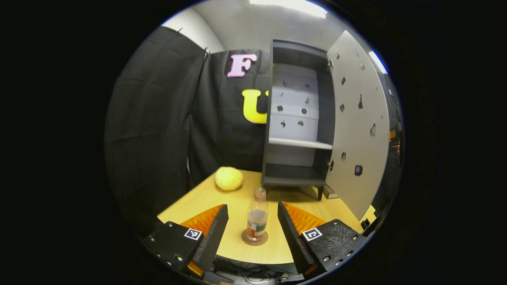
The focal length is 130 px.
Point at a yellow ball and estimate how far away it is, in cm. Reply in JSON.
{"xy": [229, 178], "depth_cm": 64.1}
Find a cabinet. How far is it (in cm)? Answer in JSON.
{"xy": [295, 118], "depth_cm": 79.2}
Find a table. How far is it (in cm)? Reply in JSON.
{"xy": [198, 202], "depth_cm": 50.3}
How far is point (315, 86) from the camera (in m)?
0.723
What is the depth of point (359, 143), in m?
0.313
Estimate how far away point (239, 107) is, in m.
1.040
